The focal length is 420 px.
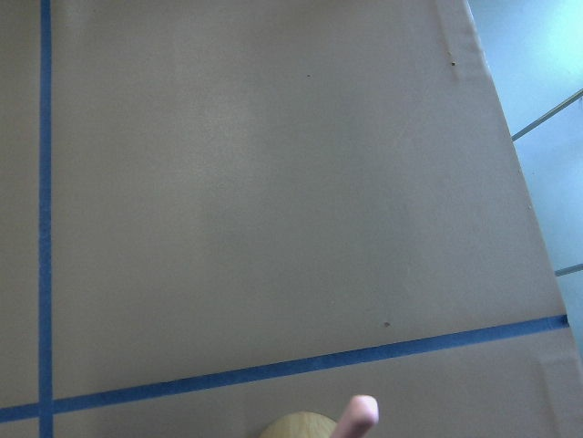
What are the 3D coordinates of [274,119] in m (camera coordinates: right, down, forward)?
(-0.016, -0.086, 0.373)

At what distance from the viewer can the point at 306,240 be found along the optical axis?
0.346m

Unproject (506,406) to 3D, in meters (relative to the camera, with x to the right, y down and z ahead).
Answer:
(0.160, 0.141, 0.315)

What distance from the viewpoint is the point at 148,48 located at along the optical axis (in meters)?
0.390

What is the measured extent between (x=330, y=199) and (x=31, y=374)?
26.7cm

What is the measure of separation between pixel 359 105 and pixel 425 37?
9.8 centimetres

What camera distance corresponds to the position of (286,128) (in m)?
0.371

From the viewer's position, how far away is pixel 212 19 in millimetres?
399

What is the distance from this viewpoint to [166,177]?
35.7cm

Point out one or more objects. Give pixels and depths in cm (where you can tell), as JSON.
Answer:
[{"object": "tan cup", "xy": [295, 428]}, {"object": "chopstick", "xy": [360, 417], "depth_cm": 12.0}]

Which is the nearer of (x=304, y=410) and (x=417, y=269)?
(x=304, y=410)

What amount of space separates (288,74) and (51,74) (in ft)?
0.705

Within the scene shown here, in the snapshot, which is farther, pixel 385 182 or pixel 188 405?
pixel 385 182

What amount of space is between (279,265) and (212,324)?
0.069 metres

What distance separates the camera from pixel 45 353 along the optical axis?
1.046ft

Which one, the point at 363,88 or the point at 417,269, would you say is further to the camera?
the point at 363,88

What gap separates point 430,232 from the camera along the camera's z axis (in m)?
0.349

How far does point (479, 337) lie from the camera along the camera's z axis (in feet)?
1.074
